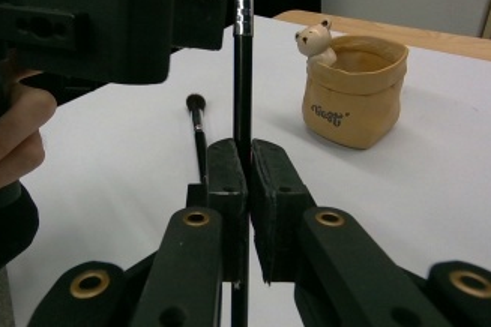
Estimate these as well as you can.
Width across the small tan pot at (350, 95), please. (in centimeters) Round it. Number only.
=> 8
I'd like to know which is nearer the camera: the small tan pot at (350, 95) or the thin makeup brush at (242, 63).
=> thin makeup brush
